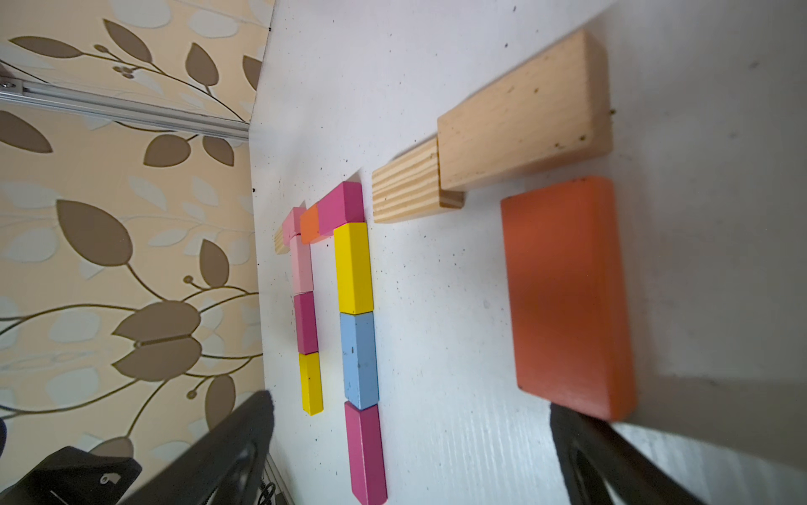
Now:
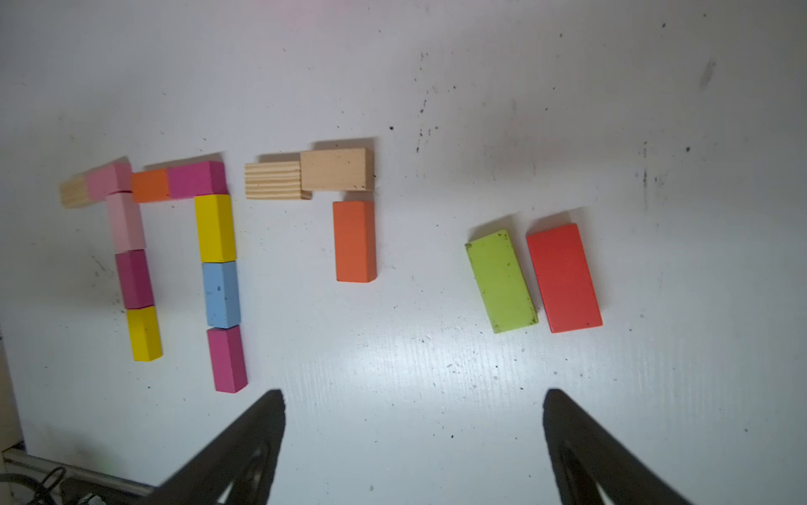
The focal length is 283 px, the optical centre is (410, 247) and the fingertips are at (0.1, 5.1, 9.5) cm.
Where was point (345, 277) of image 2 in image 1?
[534, 385]
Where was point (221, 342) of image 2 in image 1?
[355, 426]
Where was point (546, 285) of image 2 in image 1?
out of view
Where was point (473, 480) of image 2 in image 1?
out of view
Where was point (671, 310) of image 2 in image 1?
out of view
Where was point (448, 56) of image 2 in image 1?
out of view
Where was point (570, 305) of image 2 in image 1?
out of view
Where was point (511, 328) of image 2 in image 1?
out of view
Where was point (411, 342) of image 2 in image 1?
out of view
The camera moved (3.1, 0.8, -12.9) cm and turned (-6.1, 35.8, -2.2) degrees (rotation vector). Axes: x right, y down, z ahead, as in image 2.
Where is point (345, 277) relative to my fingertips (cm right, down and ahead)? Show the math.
Match in image 1: (534, 385)
Lens distortion: small
Corrected for the turn = (534, 385) rotated by (6.1, -35.8, 2.2) degrees = (343, 343)
Disparity in y = 343 − 277 = 66 px
Pixels from centre = 343 − 247 = 96 px
Depth = (focal length × move down − pixels from centre × move ahead) ÷ disparity = (283 × 0.8 − 96 × (-12.9)) ÷ 66 = (226.4 − (-1238.4)) ÷ 66 = 1464.8 ÷ 66 = 22.2 cm
Right of the camera ≈ -5.1 cm
Down from the camera ≈ 2.2 cm
From the fingertips = (right, down, depth) − fingertips = (-5.1, 2.2, 22.2) − (0.1, 5.1, 9.5) = (-5.2, -2.9, 12.7) cm
Between the fingers? no
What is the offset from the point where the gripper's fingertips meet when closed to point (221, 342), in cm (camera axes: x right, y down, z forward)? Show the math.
Match in image 1: (355, 426)
Lens distortion: small
Corrected for the turn = (355, 426) rotated by (6.1, -35.8, 2.2) degrees = (114, 443)
Disparity in x = 114 − 221 = -107 px
Pixels from centre = 114 − 410 = -296 px
Depth = (focal length × move right − pixels from centre × move ahead) ÷ disparity = (283 × 3.1 − (-296) × (-12.9)) ÷ (-107) = (877.3 − 3818.4) ÷ (-107) = -2941.1 ÷ (-107) = 27.5 cm
Right of the camera ≈ -18.5 cm
Down from the camera ≈ 8.6 cm
From the fingertips = (right, down, depth) − fingertips = (-18.5, 8.6, 27.5) − (0.1, 5.1, 9.5) = (-18.6, 3.5, 18.0) cm
Between the fingers? no
